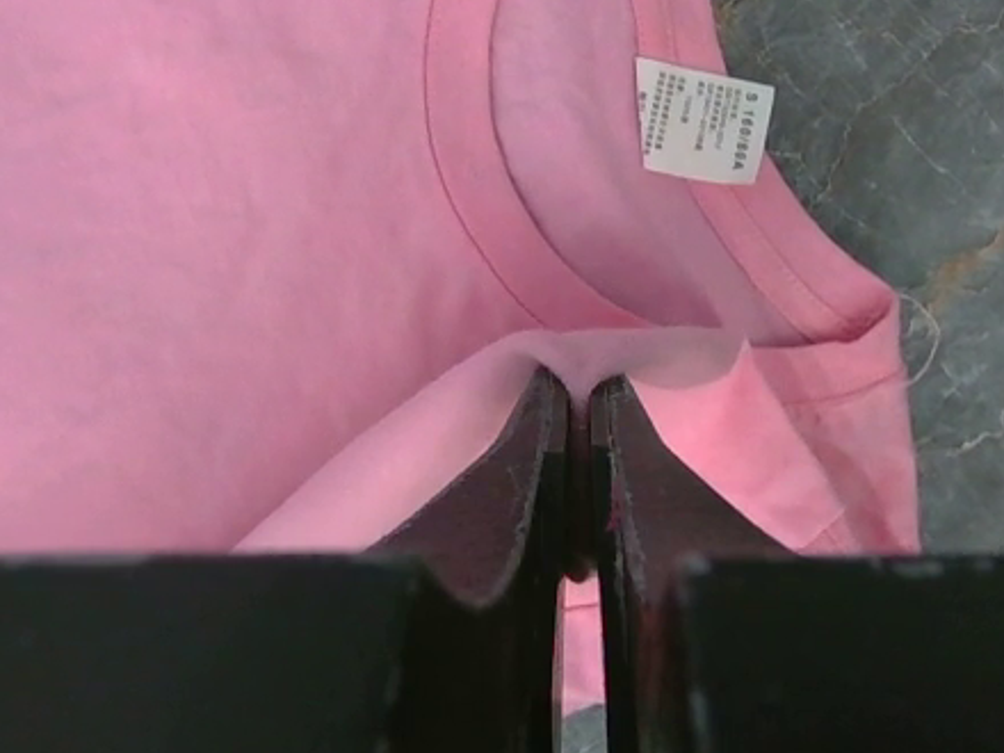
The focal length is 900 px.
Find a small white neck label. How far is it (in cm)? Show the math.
Location: (701, 119)
Endpoints: (640, 113), (762, 139)
Size in pixels = √((762 − 640)² + (139 − 113)²) = 125 px
Physical size ≈ 3.6 cm
Depth = focal length × physical size / size in pixels = 900 × 3.6 / 125 = 25.9 cm
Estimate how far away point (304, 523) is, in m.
0.252
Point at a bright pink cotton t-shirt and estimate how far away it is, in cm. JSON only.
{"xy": [265, 12], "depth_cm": 26.1}
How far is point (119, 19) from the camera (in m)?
0.261
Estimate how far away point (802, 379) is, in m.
0.252
